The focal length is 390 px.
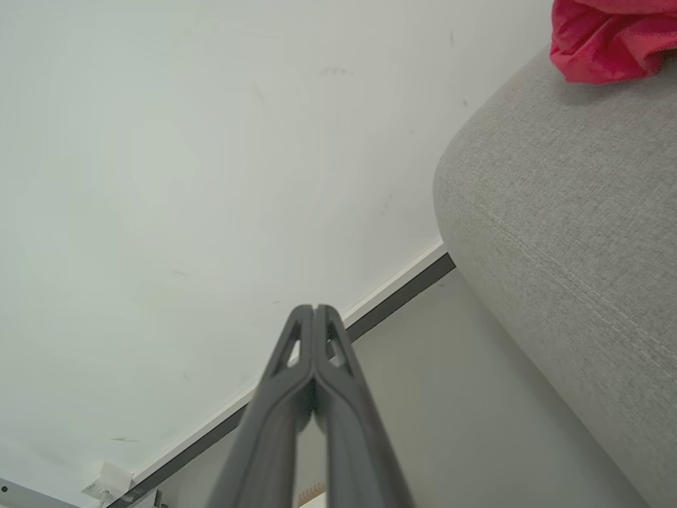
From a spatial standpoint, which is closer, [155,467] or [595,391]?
[595,391]

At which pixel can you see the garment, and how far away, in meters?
(667, 16), 0.220 meters

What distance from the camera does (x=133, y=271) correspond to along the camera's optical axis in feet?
2.239

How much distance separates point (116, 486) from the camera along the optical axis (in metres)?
0.883

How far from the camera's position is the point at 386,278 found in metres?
0.777

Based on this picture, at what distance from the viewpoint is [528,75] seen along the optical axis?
372 mm

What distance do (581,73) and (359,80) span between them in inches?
15.26

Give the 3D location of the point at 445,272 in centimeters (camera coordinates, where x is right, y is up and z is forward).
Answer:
(21.3, -3.9, 78.8)

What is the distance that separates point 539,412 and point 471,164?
1.153 feet

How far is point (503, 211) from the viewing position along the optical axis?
1.017 feet

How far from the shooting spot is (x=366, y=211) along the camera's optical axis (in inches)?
27.73

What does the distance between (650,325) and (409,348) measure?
0.557m

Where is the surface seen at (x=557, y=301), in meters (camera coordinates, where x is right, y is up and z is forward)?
(0.139, -0.030, 0.248)

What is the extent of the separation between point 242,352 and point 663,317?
745 mm

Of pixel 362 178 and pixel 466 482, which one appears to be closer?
pixel 466 482

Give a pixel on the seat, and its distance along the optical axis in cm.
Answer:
(645, 254), 20.2 cm

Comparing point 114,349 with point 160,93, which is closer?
point 160,93

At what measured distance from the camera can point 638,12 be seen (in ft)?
0.737

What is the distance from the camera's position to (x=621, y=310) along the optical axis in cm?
20.4
